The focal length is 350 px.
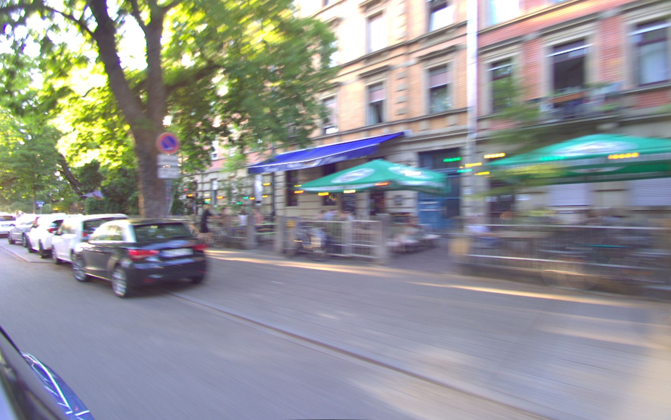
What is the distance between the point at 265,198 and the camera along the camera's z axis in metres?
21.1

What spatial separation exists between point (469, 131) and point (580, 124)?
370cm

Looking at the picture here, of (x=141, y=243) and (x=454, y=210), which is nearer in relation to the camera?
(x=141, y=243)

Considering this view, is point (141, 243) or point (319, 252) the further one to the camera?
point (319, 252)

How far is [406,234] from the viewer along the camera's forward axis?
10.7m

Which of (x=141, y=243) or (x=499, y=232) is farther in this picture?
(x=499, y=232)

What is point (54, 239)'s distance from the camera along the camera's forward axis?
35.0 ft

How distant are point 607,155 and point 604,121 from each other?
18.2ft

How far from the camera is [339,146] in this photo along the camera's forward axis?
17.9m

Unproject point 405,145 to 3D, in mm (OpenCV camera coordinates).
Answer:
(3464, -2837, 16055)

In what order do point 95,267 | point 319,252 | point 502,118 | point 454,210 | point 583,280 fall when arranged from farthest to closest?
1. point 454,210
2. point 319,252
3. point 95,267
4. point 502,118
5. point 583,280

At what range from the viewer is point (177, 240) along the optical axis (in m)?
6.67

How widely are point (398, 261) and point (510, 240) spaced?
2997 millimetres

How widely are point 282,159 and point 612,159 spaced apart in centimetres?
1576

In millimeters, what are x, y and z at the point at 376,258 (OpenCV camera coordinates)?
(1169, 1219, 8844)

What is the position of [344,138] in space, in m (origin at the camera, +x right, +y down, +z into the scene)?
(0.74, -3.57, 18.34)

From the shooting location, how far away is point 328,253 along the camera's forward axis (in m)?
10.9

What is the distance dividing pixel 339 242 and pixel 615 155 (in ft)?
21.6

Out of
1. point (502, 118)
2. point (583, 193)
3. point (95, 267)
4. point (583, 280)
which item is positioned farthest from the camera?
point (583, 193)

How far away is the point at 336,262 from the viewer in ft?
30.8

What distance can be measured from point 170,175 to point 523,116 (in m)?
9.05

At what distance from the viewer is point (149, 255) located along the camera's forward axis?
6.32 metres

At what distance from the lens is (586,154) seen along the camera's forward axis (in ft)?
23.0
